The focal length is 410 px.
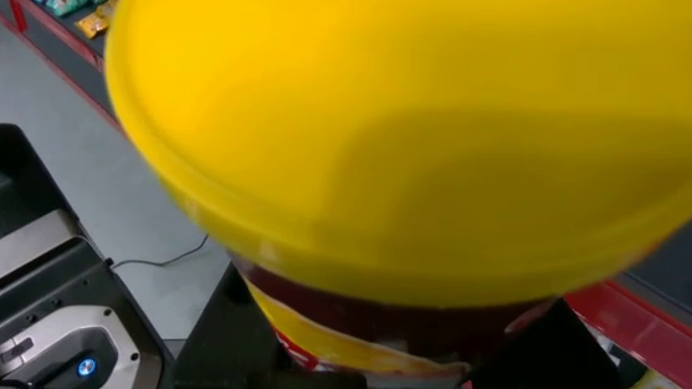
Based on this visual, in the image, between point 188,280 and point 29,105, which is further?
point 29,105

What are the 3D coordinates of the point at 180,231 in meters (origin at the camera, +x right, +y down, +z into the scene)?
(-0.551, 0.126, 1.355)

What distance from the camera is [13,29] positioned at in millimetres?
1927

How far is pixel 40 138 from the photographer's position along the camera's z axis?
1.604 m

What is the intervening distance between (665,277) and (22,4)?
177.2 cm

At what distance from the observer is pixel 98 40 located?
111.8 centimetres

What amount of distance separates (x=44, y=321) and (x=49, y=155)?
57.24 inches

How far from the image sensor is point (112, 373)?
1.253 feet

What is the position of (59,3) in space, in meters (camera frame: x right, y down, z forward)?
(-0.857, -0.572, 1.206)

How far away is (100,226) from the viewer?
1391 millimetres

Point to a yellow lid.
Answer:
(440,121)

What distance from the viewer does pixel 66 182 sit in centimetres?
149.3

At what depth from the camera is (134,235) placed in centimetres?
136.5

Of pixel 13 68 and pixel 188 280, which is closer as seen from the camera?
pixel 188 280

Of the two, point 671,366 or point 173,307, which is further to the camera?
point 173,307

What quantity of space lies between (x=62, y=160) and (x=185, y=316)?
84.7 cm

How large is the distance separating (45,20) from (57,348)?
1.274 m

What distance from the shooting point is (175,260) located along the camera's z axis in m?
1.305
